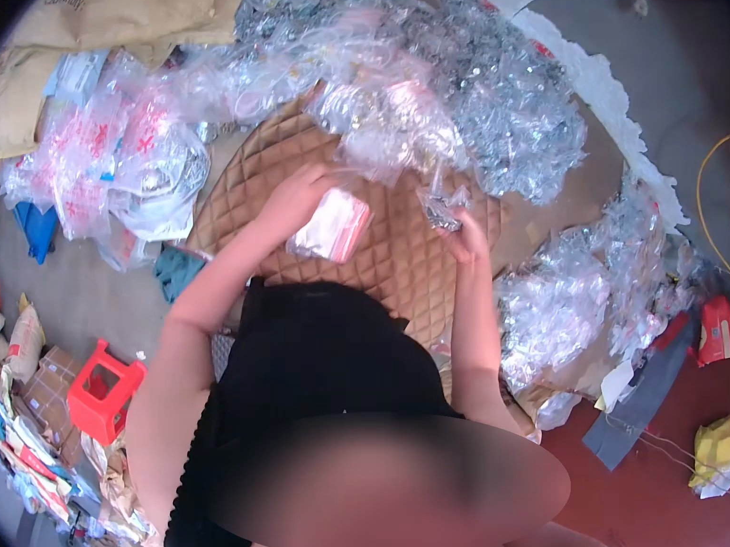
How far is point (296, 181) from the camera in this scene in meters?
0.399

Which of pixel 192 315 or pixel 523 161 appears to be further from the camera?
pixel 523 161

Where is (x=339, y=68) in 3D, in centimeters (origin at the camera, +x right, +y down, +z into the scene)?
(-5.1, -37.2, 43.2)

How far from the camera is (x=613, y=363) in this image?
983 mm

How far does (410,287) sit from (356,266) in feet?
0.474

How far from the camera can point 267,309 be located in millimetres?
433

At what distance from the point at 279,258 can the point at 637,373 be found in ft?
5.681

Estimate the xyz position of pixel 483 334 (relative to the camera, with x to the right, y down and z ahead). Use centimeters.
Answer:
(19.4, 10.0, 44.2)

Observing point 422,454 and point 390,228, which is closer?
point 422,454

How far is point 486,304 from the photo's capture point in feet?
1.481

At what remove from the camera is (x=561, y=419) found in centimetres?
121.8

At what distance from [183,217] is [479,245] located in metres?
0.546

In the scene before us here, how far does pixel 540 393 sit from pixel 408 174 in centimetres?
128.4

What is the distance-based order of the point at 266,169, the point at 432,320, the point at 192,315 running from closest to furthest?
the point at 192,315 → the point at 266,169 → the point at 432,320

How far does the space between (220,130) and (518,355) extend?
0.951 m

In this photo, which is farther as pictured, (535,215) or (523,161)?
(535,215)

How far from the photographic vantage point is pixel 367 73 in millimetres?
444

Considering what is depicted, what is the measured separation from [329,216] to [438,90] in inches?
13.49

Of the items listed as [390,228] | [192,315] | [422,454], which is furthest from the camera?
[390,228]

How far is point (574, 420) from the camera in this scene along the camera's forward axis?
1175mm

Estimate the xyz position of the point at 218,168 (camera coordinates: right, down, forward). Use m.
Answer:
(-0.312, -0.224, 0.535)

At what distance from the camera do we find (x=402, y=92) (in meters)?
0.484

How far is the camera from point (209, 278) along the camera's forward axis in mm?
335
